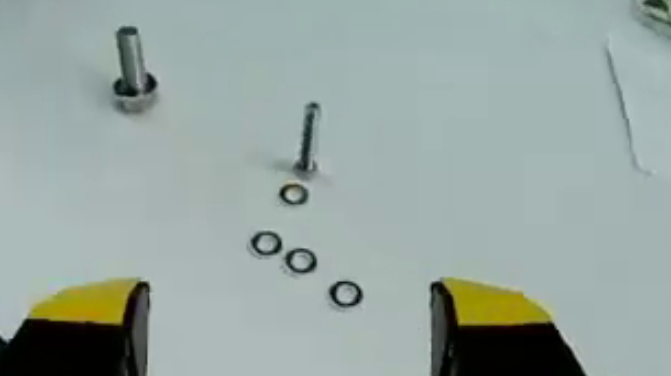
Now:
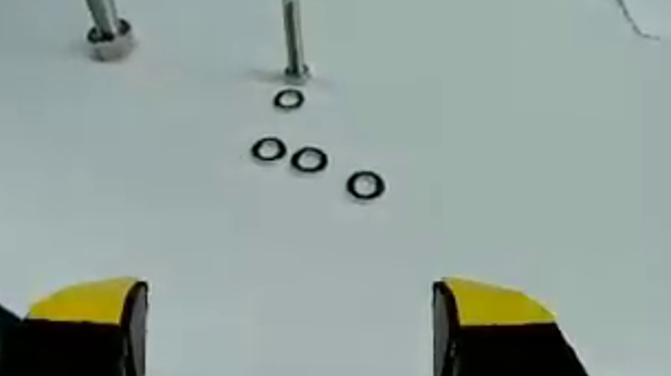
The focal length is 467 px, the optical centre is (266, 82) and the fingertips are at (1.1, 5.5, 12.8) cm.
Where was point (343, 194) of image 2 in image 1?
[325, 299]
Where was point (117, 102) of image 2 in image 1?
[132, 162]
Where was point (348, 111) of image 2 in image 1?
[347, 210]
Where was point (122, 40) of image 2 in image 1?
[145, 97]
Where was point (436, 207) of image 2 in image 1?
[406, 324]
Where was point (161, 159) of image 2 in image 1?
[167, 233]
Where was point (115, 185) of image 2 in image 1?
[121, 250]
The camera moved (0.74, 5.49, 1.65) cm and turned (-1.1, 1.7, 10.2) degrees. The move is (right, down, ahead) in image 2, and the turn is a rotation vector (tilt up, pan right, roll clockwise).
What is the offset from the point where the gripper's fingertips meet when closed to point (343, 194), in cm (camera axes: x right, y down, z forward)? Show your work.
Match in image 1: (325, 299)
Lens distortion: too large to triangulate
Depth by eye ≈ 22.9 cm
Right of the camera ≈ 3.9 cm
Down from the camera ≈ 5.7 cm
From the fingertips = (right, down, depth) - fingertips = (3.9, 5.7, 22.9) - (1.1, 5.5, 12.8) = (2.8, 0.2, 10.1) cm
If I closed now, would that point be between the fingertips? no
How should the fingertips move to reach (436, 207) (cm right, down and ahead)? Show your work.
Match in image 1: (406, 324)
Lens distortion: too large to triangulate
Depth by eye ≈ 21.5 cm
Right of the camera ≈ 8.4 cm
Down from the camera ≈ 6.3 cm
From the fingertips = (right, down, depth) - fingertips = (8.4, 6.3, 21.5) - (1.1, 5.5, 12.8) = (7.3, 0.8, 8.7) cm
If I closed now, would that point be between the fingertips? no
